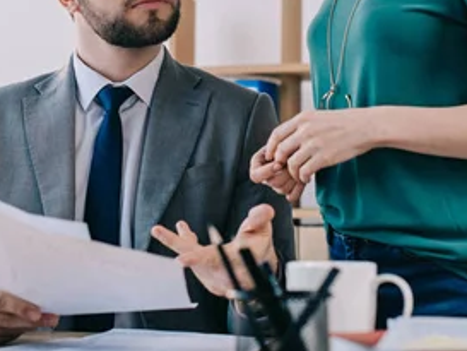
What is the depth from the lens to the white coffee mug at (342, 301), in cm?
114.4
